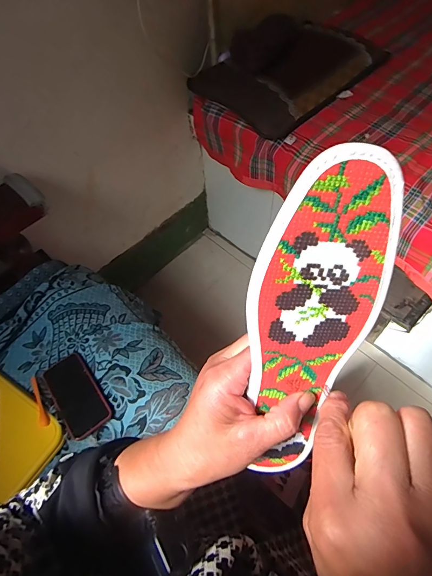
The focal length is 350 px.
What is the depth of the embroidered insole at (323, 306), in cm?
21.4
